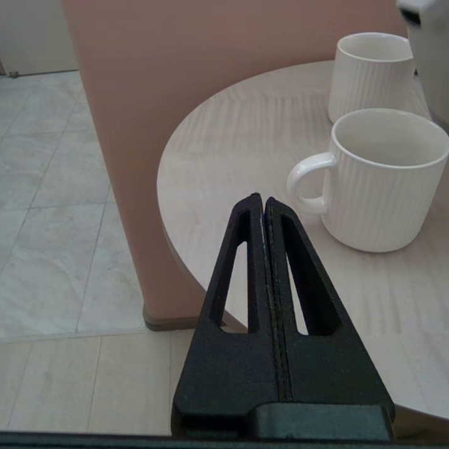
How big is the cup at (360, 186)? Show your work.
True span ≈ 12.1 cm
Opposite edges: (339, 240), (391, 110)
Apparent span = √((391 - 339)² + (240 - 110)²) = 140 px
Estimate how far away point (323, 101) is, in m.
0.55
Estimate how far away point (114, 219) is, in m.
1.40
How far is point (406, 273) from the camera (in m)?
0.33
